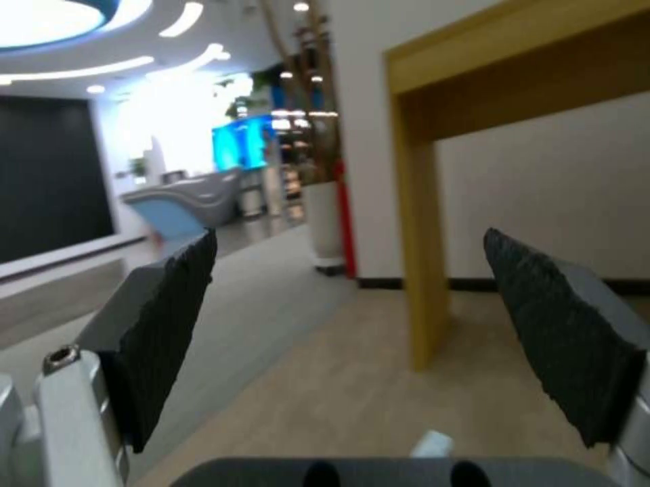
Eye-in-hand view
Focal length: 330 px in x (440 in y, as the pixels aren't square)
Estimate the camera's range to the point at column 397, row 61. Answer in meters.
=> Approx. 0.915 m
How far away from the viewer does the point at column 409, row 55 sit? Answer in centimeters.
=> Approx. 89.1 cm
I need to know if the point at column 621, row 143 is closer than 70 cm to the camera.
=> No
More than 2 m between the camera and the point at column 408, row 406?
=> No
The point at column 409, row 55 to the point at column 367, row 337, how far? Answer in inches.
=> Approx. 32.0 in
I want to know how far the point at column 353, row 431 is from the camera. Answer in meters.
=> Approx. 0.886 m
